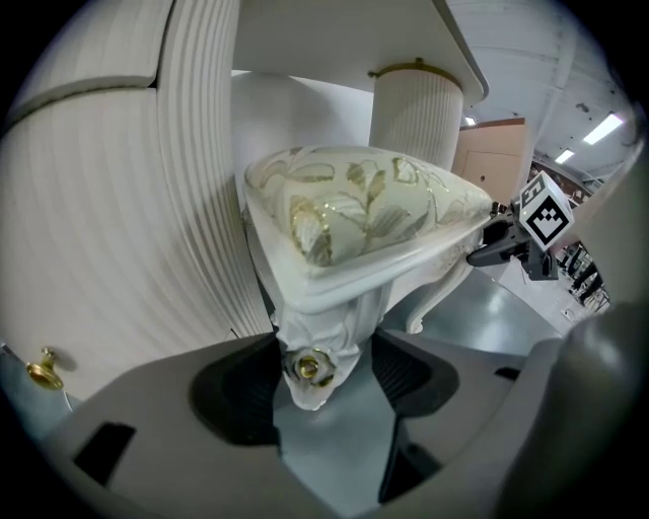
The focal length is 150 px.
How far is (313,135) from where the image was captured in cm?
57.0

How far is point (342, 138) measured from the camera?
62.7 cm

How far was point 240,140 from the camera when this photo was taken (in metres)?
0.423

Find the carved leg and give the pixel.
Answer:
[315,360]

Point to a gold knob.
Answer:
[44,370]

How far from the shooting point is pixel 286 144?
523 mm

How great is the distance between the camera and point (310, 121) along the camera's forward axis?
1.726 ft

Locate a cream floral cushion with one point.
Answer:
(355, 208)

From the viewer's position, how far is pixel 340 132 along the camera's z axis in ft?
1.979

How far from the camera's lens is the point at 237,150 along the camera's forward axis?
43.6 centimetres

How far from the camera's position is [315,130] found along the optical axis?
0.561m
